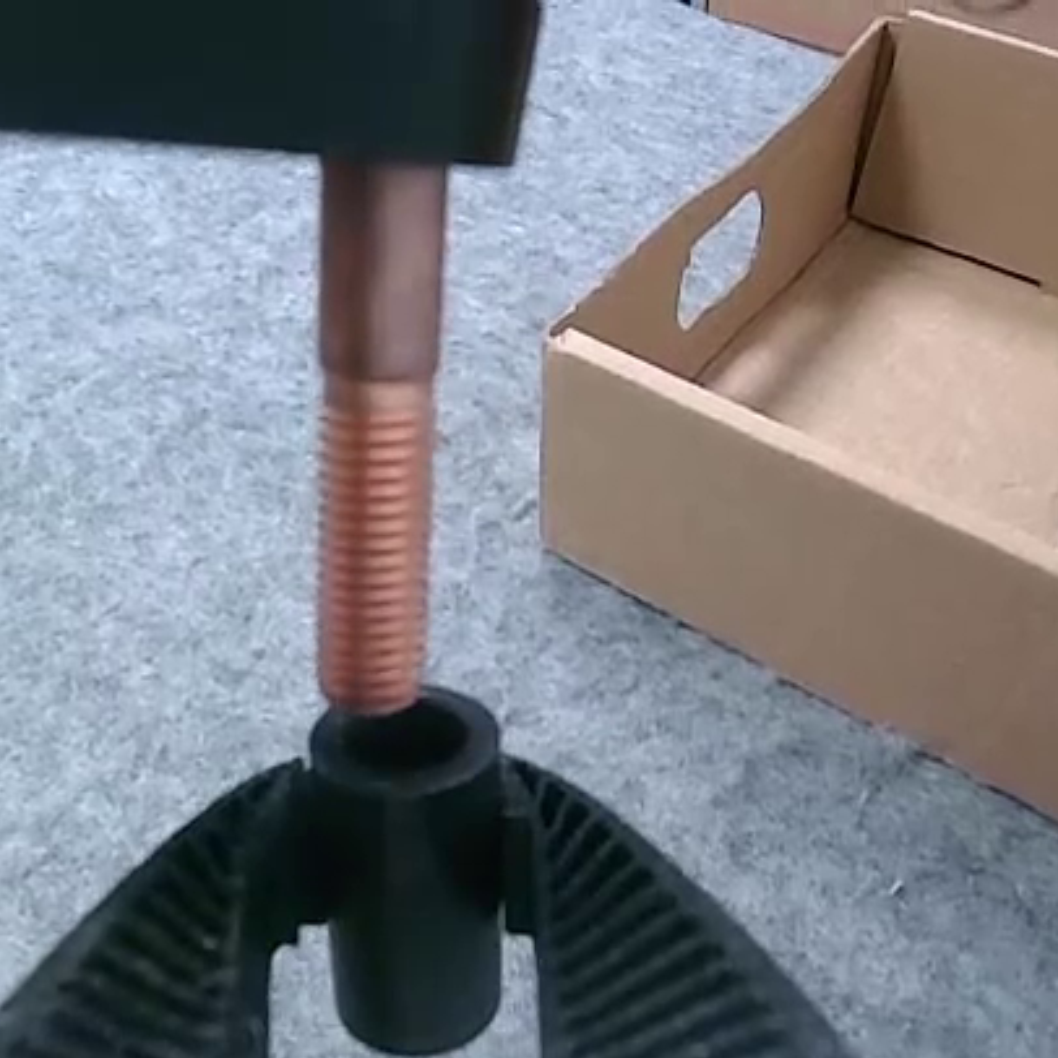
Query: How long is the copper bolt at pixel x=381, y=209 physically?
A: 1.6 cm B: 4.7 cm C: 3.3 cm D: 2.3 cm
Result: B
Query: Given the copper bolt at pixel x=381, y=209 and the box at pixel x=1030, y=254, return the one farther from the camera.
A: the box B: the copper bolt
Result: A
